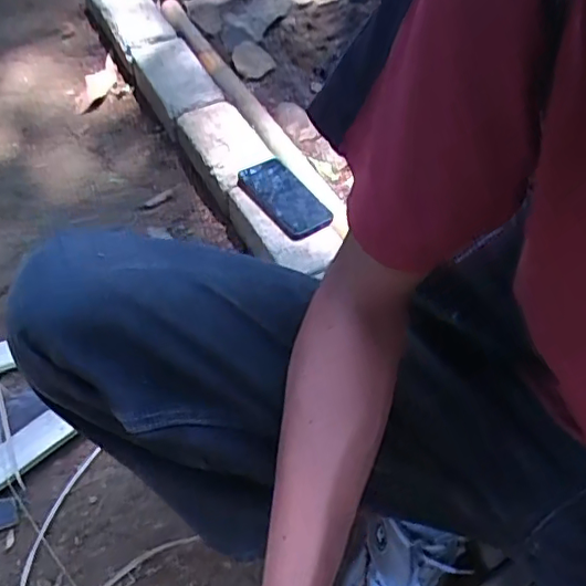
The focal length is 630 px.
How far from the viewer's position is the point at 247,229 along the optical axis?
0.97m

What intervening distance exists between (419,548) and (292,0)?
123.3cm

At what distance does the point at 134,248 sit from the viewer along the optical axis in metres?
0.43

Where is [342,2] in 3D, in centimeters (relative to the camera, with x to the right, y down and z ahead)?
(11.3, -66.7, 144.1)

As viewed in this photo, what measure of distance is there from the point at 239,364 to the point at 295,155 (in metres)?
0.73

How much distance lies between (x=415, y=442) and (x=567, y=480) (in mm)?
111

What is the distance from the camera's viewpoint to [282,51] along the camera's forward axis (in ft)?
4.38

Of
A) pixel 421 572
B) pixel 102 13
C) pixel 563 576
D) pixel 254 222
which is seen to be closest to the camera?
pixel 563 576

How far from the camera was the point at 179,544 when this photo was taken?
71.4 cm

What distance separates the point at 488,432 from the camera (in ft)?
1.58

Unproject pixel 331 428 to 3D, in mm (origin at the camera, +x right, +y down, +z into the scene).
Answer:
(23, 82, 383)

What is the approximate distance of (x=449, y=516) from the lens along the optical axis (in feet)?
1.57

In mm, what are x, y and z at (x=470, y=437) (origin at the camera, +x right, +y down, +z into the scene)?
(137, 112, 487)

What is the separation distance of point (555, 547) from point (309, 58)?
119.0cm

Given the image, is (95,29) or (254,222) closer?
(254,222)

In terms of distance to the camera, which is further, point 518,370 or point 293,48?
point 293,48

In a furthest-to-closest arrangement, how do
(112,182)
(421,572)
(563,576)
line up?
(112,182), (421,572), (563,576)

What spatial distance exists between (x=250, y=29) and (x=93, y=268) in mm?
1071

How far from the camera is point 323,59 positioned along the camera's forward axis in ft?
4.61

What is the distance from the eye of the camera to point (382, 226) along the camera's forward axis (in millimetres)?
341

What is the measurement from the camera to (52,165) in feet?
3.67

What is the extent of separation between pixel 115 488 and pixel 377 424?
0.47 metres
